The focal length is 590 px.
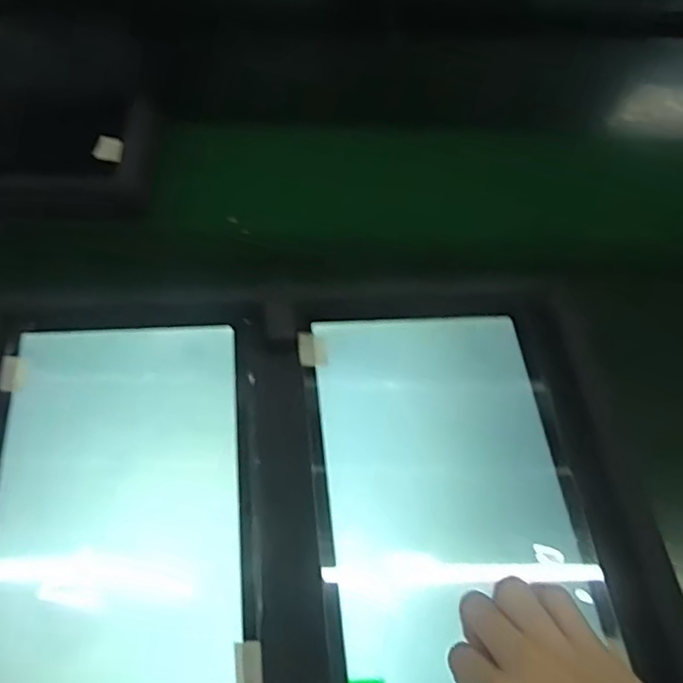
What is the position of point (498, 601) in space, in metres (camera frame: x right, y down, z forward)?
(0.076, 0.130, 0.324)

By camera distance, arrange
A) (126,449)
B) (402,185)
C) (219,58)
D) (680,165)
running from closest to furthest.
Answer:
(126,449) < (402,185) < (219,58) < (680,165)

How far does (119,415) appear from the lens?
0.383 m

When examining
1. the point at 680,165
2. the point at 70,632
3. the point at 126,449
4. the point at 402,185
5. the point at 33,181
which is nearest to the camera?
the point at 70,632

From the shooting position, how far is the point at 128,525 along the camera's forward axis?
36.0 centimetres

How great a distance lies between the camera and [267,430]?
0.401 meters

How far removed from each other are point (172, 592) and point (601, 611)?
251 mm

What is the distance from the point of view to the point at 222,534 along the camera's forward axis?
1.187ft

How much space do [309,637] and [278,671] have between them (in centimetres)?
2.4

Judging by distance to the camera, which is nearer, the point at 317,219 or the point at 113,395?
the point at 113,395

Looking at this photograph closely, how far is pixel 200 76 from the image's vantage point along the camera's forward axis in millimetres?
659

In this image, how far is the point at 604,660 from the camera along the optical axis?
301mm

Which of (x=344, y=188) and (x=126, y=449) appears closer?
(x=126, y=449)

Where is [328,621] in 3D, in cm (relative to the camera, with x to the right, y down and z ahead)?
(-1.1, 15.6, 34.9)

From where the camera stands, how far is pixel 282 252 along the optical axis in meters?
0.588

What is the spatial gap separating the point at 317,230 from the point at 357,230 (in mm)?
40

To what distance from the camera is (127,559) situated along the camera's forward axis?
352mm

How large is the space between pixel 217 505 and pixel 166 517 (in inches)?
1.28

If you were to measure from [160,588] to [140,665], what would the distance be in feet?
0.129

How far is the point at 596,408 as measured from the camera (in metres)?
0.421

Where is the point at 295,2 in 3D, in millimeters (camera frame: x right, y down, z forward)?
(-59, -412, 681)

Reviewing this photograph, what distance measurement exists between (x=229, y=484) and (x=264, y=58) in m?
0.538
